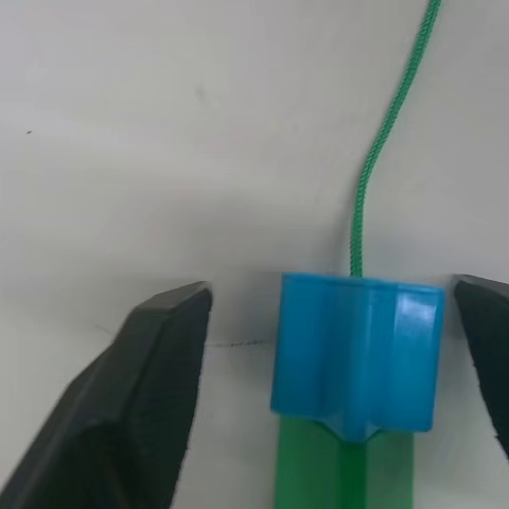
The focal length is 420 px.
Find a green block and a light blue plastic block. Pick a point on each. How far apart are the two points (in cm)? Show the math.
Green block: pixel (308, 481), depth ≈ 9.0 cm
Light blue plastic block: pixel (358, 339), depth ≈ 7.7 cm
Gap across the image ≈ 3.5 cm
Depth gap = 9.0 - 7.7 = 1.3 cm
Straight-line distance = sqrt(gap across the image^2 + depth gap^2) = sqrt(3.5^2 + 1.3^2) = 3.7 cm
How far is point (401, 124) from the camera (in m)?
0.110
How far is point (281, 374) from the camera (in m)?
0.085
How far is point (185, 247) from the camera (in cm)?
11.1
